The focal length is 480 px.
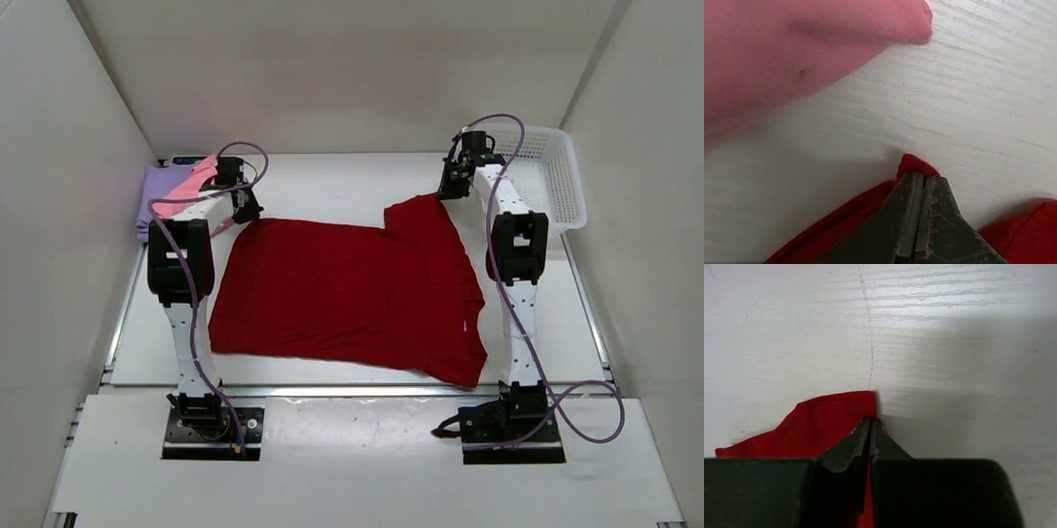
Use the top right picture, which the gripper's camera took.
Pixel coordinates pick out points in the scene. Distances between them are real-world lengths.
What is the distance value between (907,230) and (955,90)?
0.228 ft

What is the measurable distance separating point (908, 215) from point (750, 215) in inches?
2.78

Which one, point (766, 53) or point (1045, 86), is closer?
point (766, 53)

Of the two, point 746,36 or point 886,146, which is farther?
point 886,146

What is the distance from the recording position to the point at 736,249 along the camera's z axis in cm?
16.1

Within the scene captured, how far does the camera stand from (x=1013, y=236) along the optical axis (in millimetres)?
168

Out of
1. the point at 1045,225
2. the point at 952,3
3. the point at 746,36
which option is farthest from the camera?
the point at 1045,225

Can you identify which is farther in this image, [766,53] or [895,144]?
[895,144]

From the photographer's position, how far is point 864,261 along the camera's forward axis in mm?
82

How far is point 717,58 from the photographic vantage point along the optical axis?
11.4 cm

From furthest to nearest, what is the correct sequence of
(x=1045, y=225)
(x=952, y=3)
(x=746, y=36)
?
(x=1045, y=225) > (x=952, y=3) > (x=746, y=36)

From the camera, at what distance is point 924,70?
0.153 m

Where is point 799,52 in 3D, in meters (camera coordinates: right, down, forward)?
(-0.019, -0.019, 0.120)

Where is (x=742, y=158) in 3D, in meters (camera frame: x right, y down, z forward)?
(-0.041, 0.008, 0.154)

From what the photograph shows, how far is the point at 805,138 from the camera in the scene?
154 millimetres

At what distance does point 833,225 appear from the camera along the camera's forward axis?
162mm

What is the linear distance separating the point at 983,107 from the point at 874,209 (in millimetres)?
49

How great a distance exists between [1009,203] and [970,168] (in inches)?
0.81

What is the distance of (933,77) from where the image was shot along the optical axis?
0.154m

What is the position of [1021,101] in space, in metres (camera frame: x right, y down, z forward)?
(0.048, -0.010, 0.159)

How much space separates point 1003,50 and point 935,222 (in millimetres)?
76

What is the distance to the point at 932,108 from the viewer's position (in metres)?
0.156
